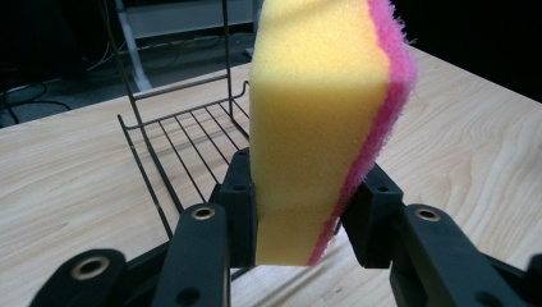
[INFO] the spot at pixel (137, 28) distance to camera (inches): 53
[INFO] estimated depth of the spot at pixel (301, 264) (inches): 4
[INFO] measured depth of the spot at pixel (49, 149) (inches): 12
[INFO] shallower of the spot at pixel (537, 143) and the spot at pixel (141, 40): spot at pixel (537, 143)
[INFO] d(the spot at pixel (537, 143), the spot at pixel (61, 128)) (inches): 23
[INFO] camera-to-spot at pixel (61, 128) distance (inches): 13
